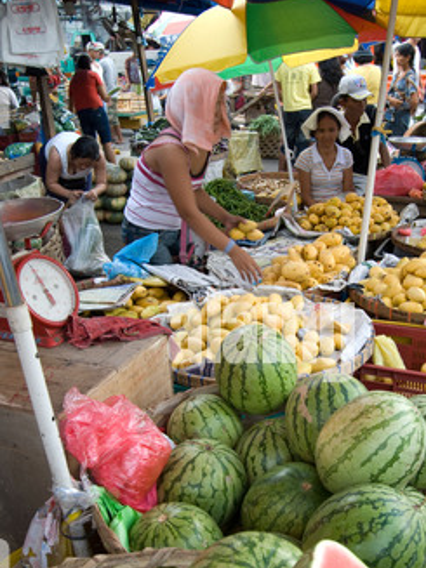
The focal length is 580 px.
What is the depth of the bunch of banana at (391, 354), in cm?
303.7
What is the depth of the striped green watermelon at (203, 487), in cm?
183.6
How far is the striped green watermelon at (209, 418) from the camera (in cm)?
209.2
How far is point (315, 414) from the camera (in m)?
1.873
